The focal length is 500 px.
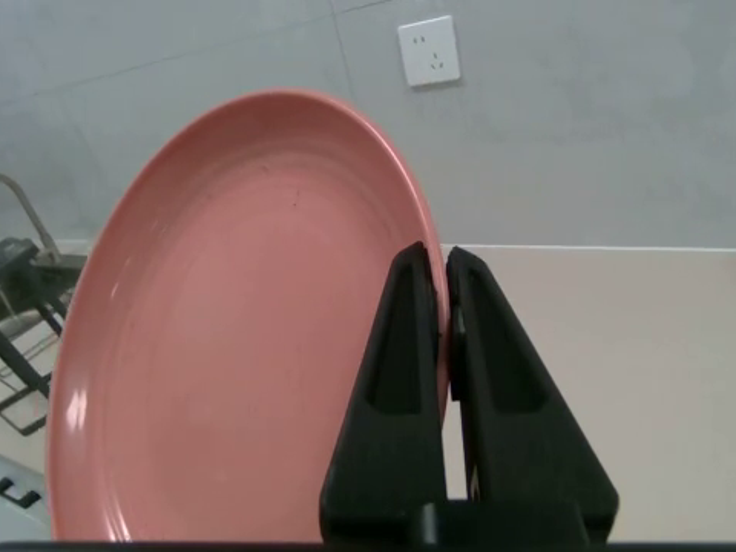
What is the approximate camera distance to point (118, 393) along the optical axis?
186mm

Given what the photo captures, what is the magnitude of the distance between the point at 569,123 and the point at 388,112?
0.911ft

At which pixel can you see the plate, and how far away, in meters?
(223, 321), 0.178 meters

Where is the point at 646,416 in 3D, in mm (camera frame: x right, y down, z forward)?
(233, 118, 404)

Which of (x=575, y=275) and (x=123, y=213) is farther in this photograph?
(x=575, y=275)

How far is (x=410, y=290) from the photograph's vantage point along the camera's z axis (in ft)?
0.342

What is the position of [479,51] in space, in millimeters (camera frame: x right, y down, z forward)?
(152, -308, 676)

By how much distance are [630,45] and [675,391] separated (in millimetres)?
425

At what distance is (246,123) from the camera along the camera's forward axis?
178 mm

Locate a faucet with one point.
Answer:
[28, 206]

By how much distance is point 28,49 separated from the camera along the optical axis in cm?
110.6

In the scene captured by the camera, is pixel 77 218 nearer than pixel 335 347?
No

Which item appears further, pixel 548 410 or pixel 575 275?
pixel 575 275

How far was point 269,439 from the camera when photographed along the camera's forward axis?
155 mm

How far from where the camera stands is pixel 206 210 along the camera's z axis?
0.193m

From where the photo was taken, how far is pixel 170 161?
7.53 inches

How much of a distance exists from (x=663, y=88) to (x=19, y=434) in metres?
0.925

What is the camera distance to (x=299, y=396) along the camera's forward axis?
0.500 ft

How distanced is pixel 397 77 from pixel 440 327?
0.722 m
